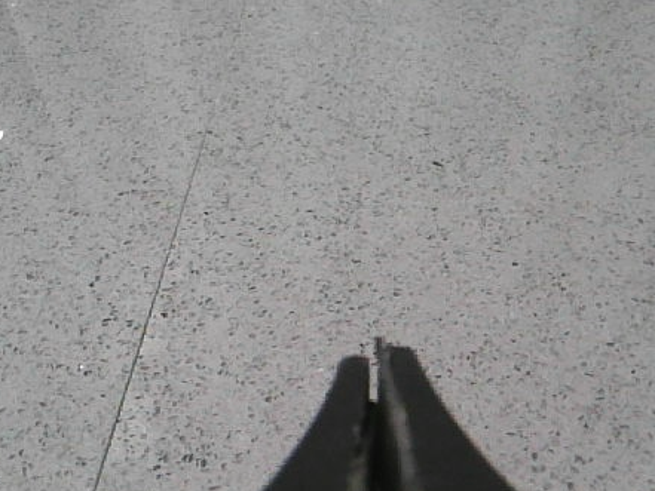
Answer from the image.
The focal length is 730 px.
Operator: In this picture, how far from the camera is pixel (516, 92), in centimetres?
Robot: Approx. 41 cm.
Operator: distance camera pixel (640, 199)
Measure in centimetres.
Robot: Approx. 35 cm.
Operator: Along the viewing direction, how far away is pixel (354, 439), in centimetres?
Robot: Approx. 9 cm.
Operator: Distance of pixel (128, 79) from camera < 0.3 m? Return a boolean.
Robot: False
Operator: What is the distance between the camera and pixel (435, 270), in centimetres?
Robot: Approx. 32 cm.
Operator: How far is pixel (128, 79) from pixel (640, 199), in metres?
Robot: Approx. 0.29 m.
